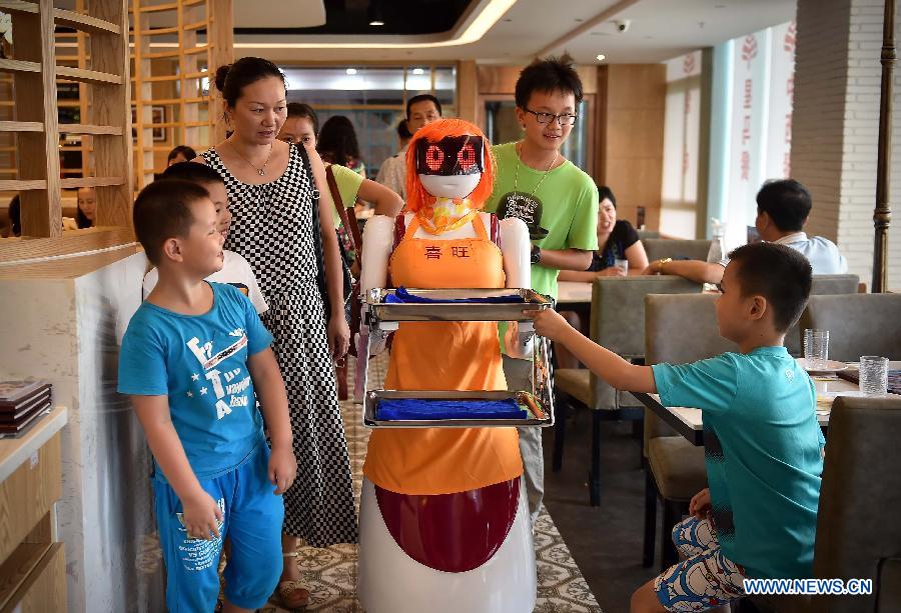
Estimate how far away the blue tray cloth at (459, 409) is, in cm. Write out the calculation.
Endpoints: (375, 409), (525, 409)
Physical span ≈ 30.2 cm
Span in pixels = 525 − 375 = 150 px
Focal length ≈ 910 px
Distance = focal length × physical span / span in pixels = 910 × 30.2 / 150 = 183.2 cm
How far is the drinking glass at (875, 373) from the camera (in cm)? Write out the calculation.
Endpoints: (873, 356), (873, 396)
Physical span ≈ 10.8 cm
Span in pixels = 396 − 356 = 40 px
Distance = focal length × physical span / span in pixels = 910 × 10.8 / 40 = 245.7 cm
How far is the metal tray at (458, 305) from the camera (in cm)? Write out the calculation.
Endpoints: (362, 305), (553, 305)
Physical span ≈ 35.2 cm
Span in pixels = 553 − 362 = 191 px
Distance = focal length × physical span / span in pixels = 910 × 35.2 / 191 = 167.7 cm
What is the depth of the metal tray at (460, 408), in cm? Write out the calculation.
Endpoints: (365, 409), (552, 409)
Physical span ≈ 37.0 cm
Span in pixels = 552 − 365 = 187 px
Distance = focal length × physical span / span in pixels = 910 × 37.0 / 187 = 180.1 cm
